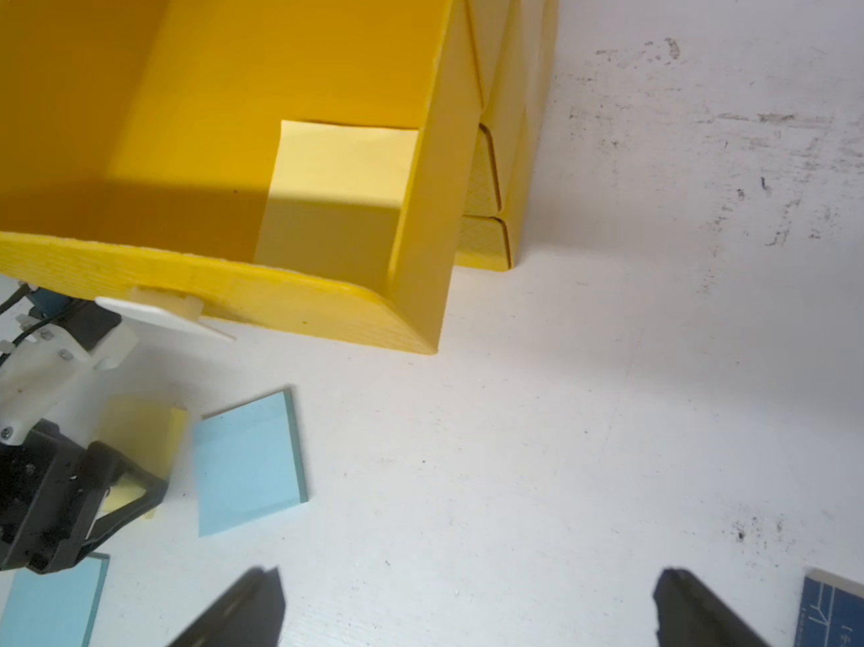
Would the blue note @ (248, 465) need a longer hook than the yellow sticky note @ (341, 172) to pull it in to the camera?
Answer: Yes
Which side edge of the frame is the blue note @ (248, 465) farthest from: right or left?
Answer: Right
